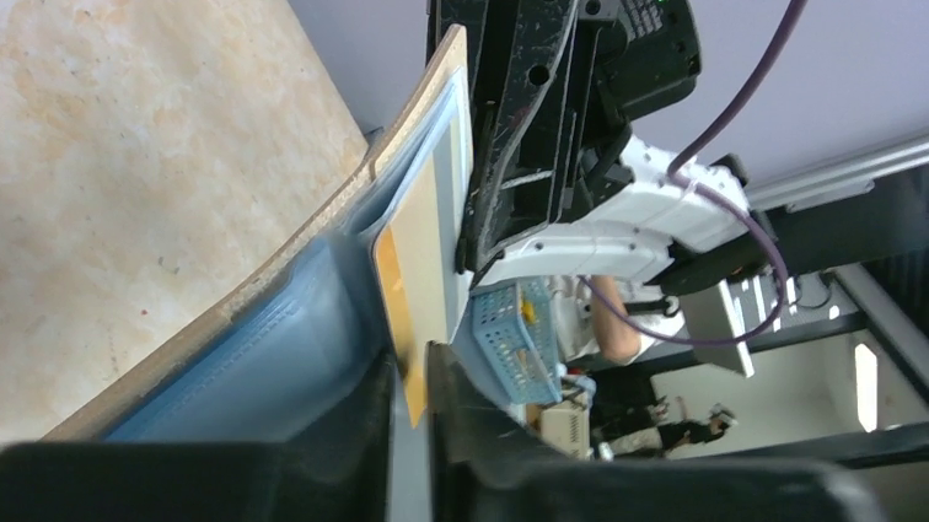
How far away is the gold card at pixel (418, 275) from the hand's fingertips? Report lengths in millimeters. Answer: 23 mm
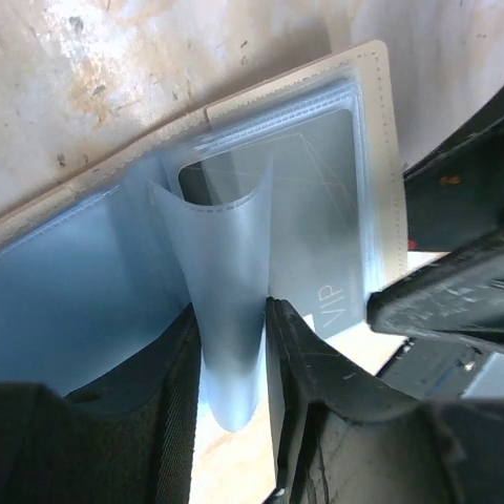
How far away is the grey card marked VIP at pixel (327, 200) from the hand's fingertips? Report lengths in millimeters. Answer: 46 mm
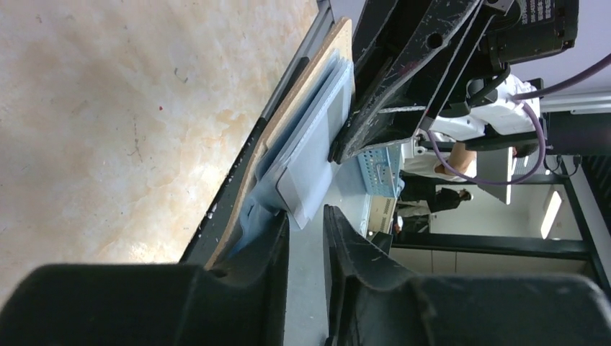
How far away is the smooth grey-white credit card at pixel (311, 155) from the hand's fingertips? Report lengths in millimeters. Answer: 32 mm
